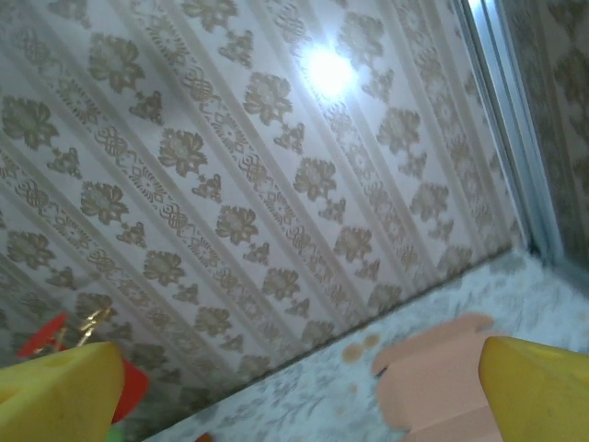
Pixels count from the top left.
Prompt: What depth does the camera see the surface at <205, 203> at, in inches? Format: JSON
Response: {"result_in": 21.1}

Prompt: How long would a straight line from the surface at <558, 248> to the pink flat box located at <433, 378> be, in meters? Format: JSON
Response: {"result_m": 0.303}

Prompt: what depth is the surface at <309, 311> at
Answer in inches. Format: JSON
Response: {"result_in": 25.6}

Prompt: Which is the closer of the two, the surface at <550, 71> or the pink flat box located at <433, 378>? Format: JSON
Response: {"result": "surface at <550, 71>"}

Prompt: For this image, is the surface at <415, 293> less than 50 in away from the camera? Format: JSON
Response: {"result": true}

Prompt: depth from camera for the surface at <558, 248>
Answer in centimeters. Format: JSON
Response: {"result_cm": 58.1}

